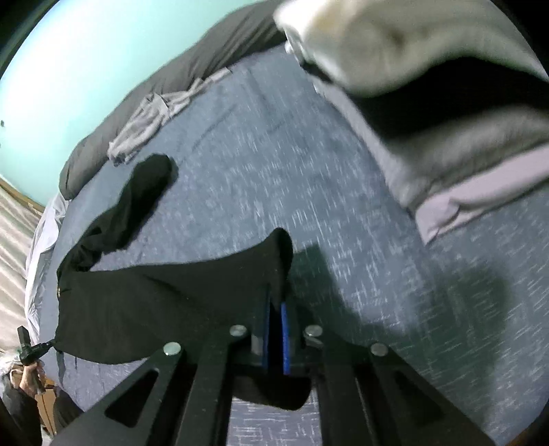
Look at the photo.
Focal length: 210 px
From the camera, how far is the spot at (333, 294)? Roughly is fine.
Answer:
It's roughly 0.14 m from the lens.
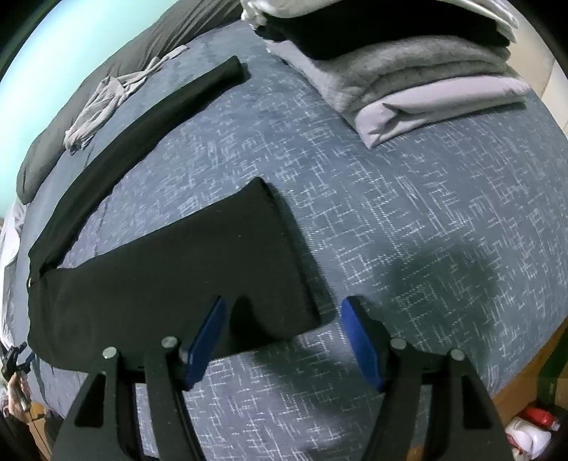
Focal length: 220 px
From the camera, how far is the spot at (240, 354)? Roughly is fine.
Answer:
It's roughly 0.13 m from the lens.
